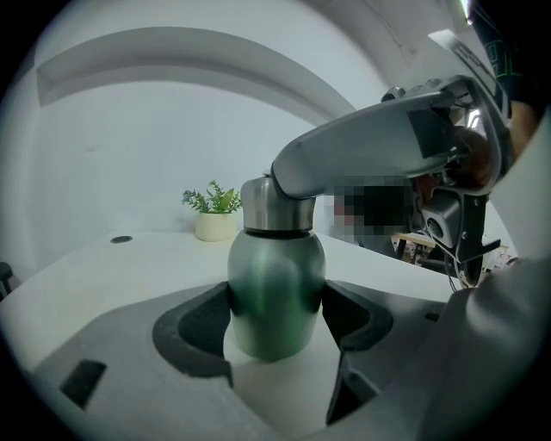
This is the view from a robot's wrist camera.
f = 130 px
Input: Now determine: the green travel cup at (275, 293) or the spot at pixel (222, 172), which is farther from the camera?
Output: The spot at pixel (222, 172)
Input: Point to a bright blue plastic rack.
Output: I don't see the bright blue plastic rack anywhere in the frame.
Input: how far between the spot at pixel (250, 132) and the spot at pixel (192, 132)
Output: 222mm
